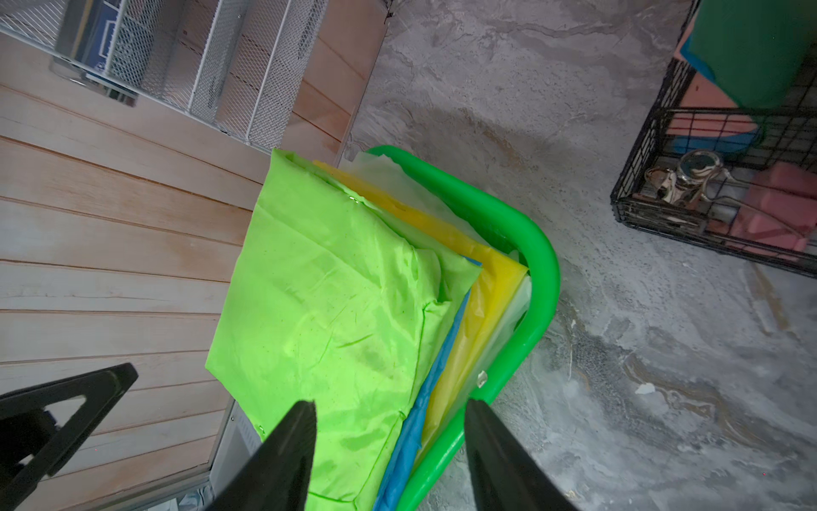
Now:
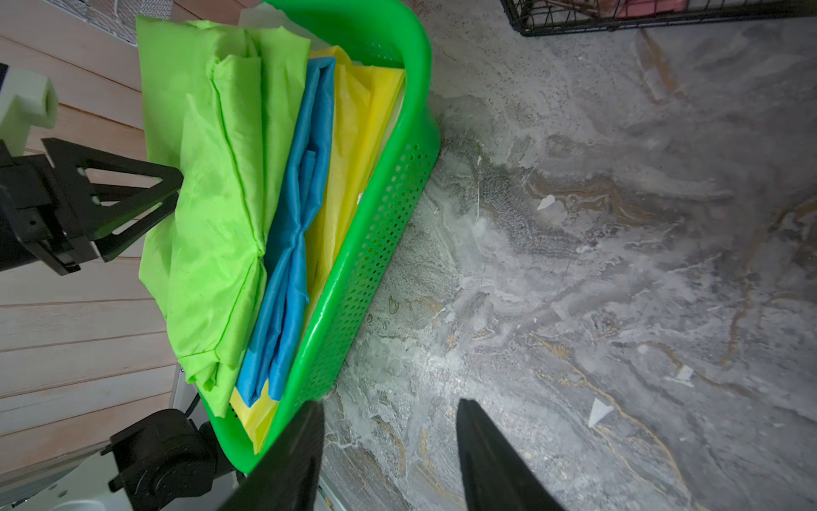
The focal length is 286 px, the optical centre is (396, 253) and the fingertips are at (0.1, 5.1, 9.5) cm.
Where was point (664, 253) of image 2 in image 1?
[775, 482]
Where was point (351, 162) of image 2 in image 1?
[473, 341]
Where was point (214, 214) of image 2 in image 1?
[366, 383]
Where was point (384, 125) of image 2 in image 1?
[505, 313]
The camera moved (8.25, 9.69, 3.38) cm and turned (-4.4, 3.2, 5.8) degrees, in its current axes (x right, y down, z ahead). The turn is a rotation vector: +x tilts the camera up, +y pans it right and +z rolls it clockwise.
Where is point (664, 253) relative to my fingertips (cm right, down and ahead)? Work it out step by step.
In image 1: (775, 482)
Lens distortion: small, but non-square pixels can throw off triangulation
Estimated depth ≈ 17.0 cm
Right of the camera = (x − centre x) × depth ÷ focal length = (664 − 396) × 17.0 ÷ 286 = 15.9 cm
Down from the camera = (y − centre y) × depth ÷ focal length = (253 − 253) × 17.0 ÷ 286 = 0.0 cm
From the fingertips = (right, down, depth) − fingertips = (15.9, 0.0, 17.0) − (0.1, 5.1, 9.5) = (15.8, -5.1, 7.5) cm
If I closed now, would that point be between the fingertips? no
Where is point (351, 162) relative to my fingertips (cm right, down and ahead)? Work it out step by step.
In image 1: (473, 341)
Lens distortion: small, but non-square pixels can throw off triangulation
Estimated depth ≈ 19.5 cm
Right of the camera ≈ -3.1 cm
Down from the camera ≈ -5.8 cm
From the fingertips = (right, down, depth) − fingertips = (-3.1, -5.8, 19.5) − (0.1, 5.1, 9.5) = (-3.2, -10.9, 10.0) cm
If I closed now, would that point be between the fingertips? no
